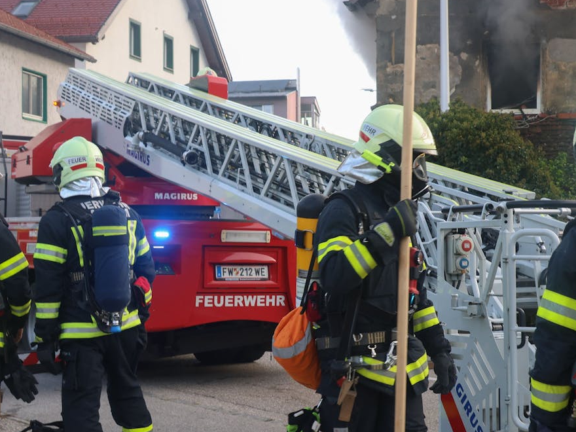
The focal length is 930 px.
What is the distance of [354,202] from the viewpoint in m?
3.70

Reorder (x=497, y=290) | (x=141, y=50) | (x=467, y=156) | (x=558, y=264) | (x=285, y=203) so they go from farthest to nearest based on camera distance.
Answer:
(x=141, y=50) → (x=467, y=156) → (x=285, y=203) → (x=497, y=290) → (x=558, y=264)

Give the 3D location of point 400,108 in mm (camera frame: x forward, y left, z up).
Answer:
(3799, -462, 439)

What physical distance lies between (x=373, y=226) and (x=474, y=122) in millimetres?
10903

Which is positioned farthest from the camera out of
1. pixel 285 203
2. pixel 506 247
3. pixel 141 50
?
pixel 141 50

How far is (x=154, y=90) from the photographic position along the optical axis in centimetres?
1172

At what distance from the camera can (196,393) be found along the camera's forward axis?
810 centimetres

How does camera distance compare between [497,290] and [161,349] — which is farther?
[161,349]

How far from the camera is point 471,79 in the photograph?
17.5 m

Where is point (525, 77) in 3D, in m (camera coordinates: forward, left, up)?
(17.87, -4.63, 2.71)

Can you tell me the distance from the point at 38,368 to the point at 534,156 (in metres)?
8.90

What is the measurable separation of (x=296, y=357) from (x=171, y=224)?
4605mm

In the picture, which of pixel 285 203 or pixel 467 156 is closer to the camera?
pixel 285 203

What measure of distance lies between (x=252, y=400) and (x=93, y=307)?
3.02m

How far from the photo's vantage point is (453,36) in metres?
17.5

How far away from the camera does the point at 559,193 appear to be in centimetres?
1372

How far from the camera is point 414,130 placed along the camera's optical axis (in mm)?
3770

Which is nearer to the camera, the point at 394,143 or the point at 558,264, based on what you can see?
the point at 558,264

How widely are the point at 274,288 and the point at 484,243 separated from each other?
1889 millimetres

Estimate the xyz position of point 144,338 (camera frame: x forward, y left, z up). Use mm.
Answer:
(5370, 804, -688)

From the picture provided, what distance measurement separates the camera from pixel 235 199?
27.7ft

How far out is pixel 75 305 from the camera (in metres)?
5.04

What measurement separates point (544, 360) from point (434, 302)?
7.74ft
